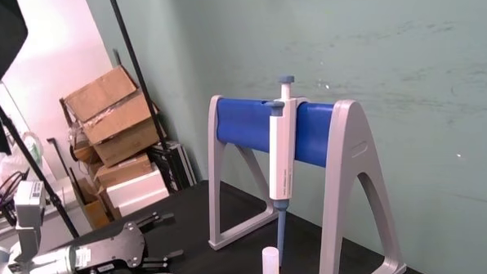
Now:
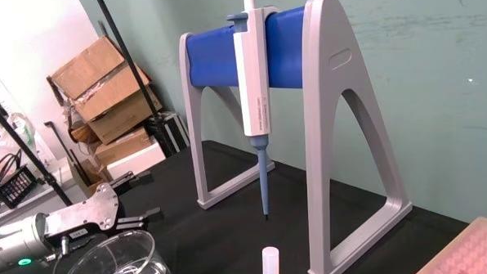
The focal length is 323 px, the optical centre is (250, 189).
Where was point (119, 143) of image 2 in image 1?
[121, 167]
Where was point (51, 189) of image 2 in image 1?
[54, 209]
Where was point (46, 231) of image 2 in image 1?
[76, 264]
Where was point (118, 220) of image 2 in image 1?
[143, 259]
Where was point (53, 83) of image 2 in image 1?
[65, 105]
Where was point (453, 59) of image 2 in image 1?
[445, 136]
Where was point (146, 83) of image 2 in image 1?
[156, 114]
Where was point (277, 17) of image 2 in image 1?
[307, 107]
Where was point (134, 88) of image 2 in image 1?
[142, 117]
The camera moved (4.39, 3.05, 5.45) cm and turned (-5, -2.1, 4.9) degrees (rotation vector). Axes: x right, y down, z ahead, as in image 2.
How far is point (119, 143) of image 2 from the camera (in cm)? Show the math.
In image 1: (121, 167)
Lens distortion: small
With the camera's turn undone = (121, 167) rotated by (5, 2.1, -4.9) degrees = (131, 150)
Disparity in x = 131 - 119 = 12 px
Pixels from centre = 131 - 250 = -119 px
Depth = (focal length * move right - pixels from centre * move ahead) / disparity = (323 * 4.39 - (-119) * 5.45) / 12 = (1417.97 - (-648.55)) / 12 = 2066.52 / 12 = 172.2 cm
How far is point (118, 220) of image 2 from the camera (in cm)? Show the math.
In image 1: (143, 259)
Lens distortion: small
With the camera's turn undone = (143, 259) rotated by (5, 2.1, -4.9) degrees = (163, 237)
Disparity in x = 163 - 118 = 45 px
Pixels from centre = 163 - 250 = -87 px
Depth = (focal length * move right - pixels from centre * move ahead) / disparity = (323 * 4.39 - (-87) * 5.45) / 45 = (1417.97 - (-474.15)) / 45 = 1892.12 / 45 = 42.0 cm
